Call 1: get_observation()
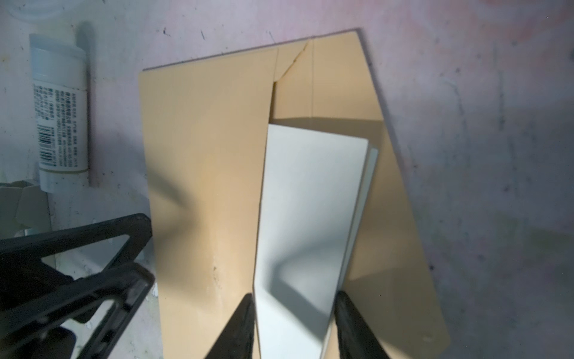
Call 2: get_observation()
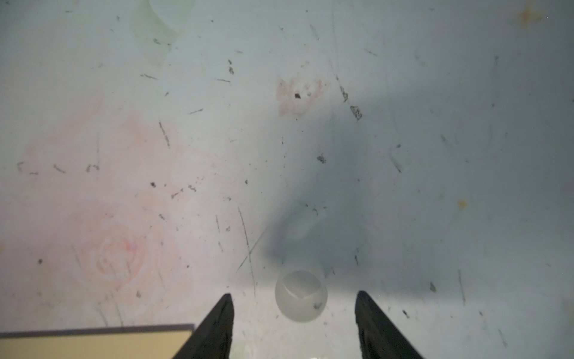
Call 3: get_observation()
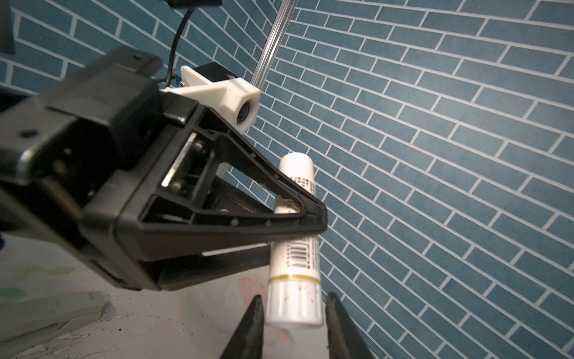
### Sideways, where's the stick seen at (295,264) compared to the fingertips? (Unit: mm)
Right by 3 millimetres

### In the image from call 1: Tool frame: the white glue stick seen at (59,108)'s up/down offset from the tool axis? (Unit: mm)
Up by 71 millimetres

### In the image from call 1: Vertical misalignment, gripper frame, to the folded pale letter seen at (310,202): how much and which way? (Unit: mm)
Up by 42 millimetres

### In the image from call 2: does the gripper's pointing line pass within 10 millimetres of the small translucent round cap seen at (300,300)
No

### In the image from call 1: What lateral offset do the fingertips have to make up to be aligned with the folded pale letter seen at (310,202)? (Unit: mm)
Right by 9 millimetres

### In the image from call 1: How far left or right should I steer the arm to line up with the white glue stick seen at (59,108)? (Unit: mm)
Left by 154 millimetres

